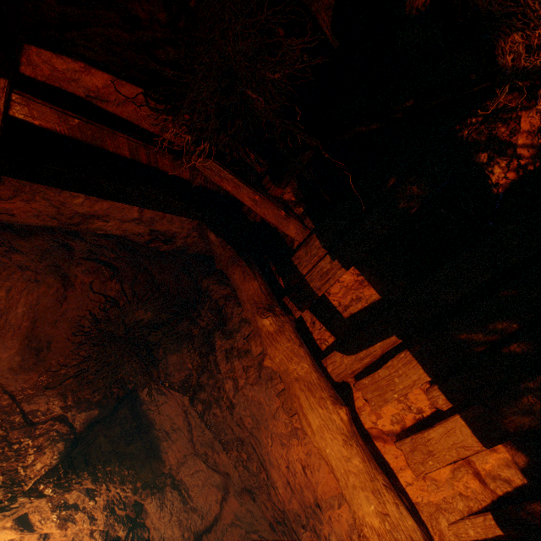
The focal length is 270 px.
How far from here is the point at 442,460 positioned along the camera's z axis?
188 cm

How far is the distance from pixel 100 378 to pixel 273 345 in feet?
9.95

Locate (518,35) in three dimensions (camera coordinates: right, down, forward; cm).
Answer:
(124, -118, 136)

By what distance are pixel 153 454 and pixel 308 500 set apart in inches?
120

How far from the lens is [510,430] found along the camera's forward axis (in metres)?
1.67

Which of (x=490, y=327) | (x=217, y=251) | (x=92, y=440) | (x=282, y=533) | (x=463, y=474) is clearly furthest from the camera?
(x=92, y=440)

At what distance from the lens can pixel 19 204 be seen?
2.28 m

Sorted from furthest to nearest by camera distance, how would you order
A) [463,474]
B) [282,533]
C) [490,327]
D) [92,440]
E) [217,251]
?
[92,440], [282,533], [217,251], [463,474], [490,327]

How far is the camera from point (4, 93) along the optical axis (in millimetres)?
1380

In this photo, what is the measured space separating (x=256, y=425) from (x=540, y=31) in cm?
397

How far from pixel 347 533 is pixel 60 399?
12.4ft

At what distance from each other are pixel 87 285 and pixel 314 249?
2662 mm

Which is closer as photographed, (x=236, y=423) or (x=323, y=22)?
(x=323, y=22)

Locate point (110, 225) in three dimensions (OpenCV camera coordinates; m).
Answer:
(-1.69, -0.48, 2.86)

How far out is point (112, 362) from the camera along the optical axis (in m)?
3.80

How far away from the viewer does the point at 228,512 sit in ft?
12.6

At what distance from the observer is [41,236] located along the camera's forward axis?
2965mm

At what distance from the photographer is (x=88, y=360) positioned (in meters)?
3.65

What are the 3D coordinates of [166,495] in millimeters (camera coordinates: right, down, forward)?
(-1675, 3644, 4375)

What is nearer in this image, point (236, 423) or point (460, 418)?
point (460, 418)

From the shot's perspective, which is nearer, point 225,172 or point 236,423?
point 225,172

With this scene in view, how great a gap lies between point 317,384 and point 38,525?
18.2 feet

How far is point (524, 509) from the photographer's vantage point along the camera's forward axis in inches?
63.1
